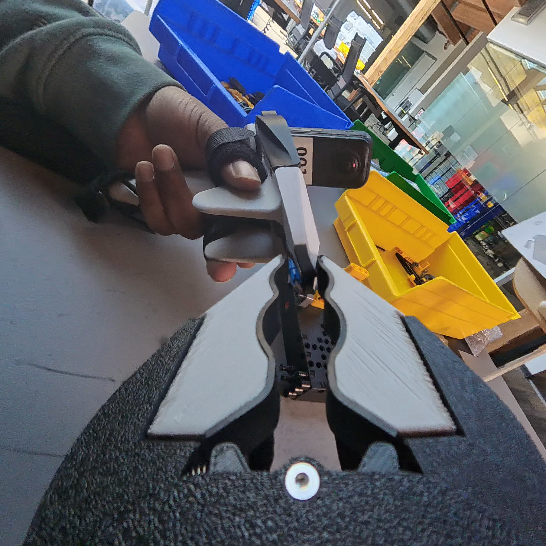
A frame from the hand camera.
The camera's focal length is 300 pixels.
less depth (point (509,335) vs point (12,425)): point (12,425)
farthest of point (109,210) and point (355,229): point (355,229)
camera range to point (392,365) (millimetres): 75
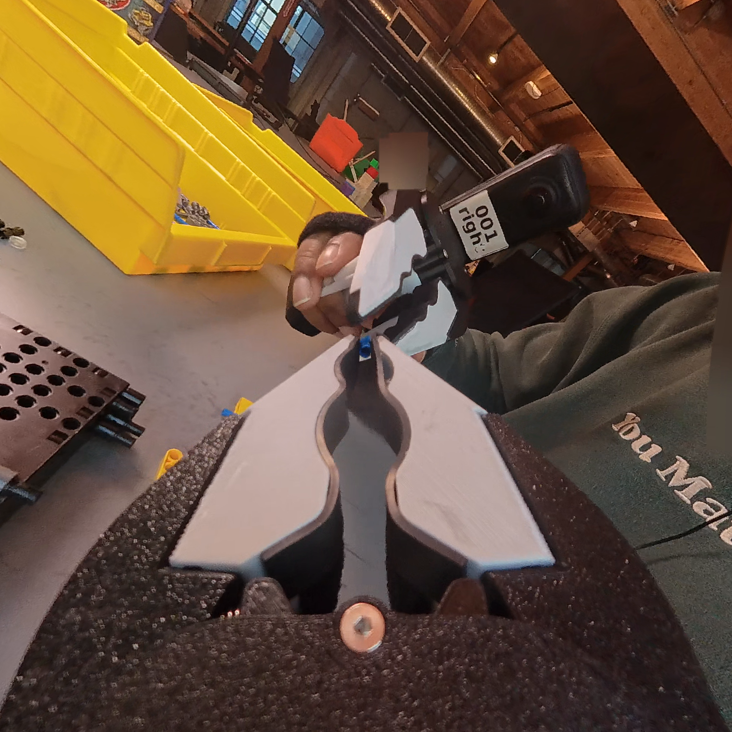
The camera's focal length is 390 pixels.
less depth (point (108,384) vs point (435,441)): point (435,441)
farthest of point (594,27) and point (124,422): point (594,27)
camera range to point (314,277) (millimetres): 203
